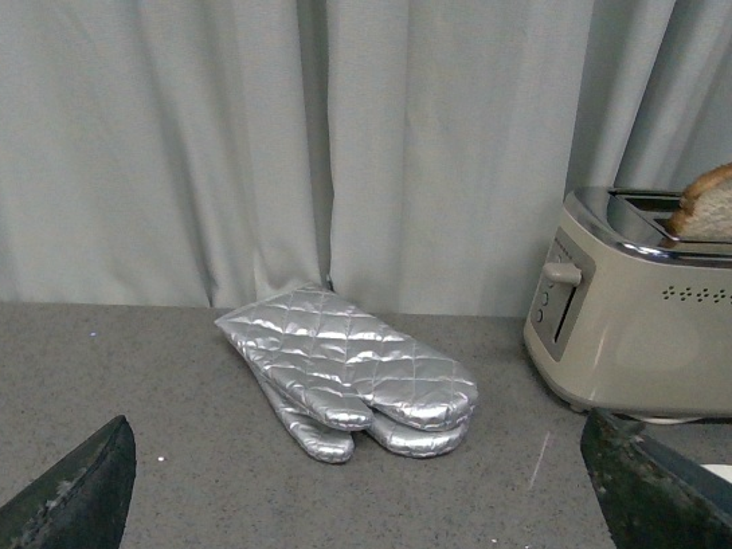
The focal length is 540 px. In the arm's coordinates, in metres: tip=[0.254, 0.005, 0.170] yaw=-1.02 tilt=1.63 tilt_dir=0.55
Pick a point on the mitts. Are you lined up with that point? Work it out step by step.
Mitts: at (348, 369)
Going straight down, the gripper lands: below the image
Offset right in the image ≈ 0.045 m
Offset up in the image ≈ 0.382 m
Image right, in the arm's axes = (cos(yaw), sin(yaw)) = (cos(-1.02), sin(-1.02)) = (0.523, -0.852)
Image up, in the arm's axes = (-sin(yaw), cos(yaw)) = (0.852, 0.523)
Move = offset right × image right + offset up × image up = 0.045 × (0.523, -0.852) + 0.382 × (0.852, 0.523) = (0.349, 0.161) m
New position = tip + move = (0.254, 0.005) + (0.349, 0.161) = (0.603, 0.166) m
Distance to move = √(0.349² + 0.161²) = 0.384 m
Lined up (within 0.02 m)? 0.384 ≥ 0.02, so no
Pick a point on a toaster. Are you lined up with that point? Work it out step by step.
Toaster: at (630, 316)
Going straight down, the gripper lands: below the image
Offset right in the image ≈ 0.278 m
Offset up in the image ≈ 0.330 m
Image right, in the arm's axes = (cos(yaw), sin(yaw)) = (cos(-1.02), sin(-1.02)) = (0.523, -0.852)
Image up, in the arm's axes = (-sin(yaw), cos(yaw)) = (0.852, 0.523)
Move = offset right × image right + offset up × image up = 0.278 × (0.523, -0.852) + 0.330 × (0.852, 0.523) = (0.427, -0.064) m
New position = tip + move = (0.254, 0.005) + (0.427, -0.064) = (0.681, -0.059) m
Distance to move = √(0.427² + (-0.064)²) = 0.432 m
Lined up (within 0.02 m)? 0.432 ≥ 0.02, so no
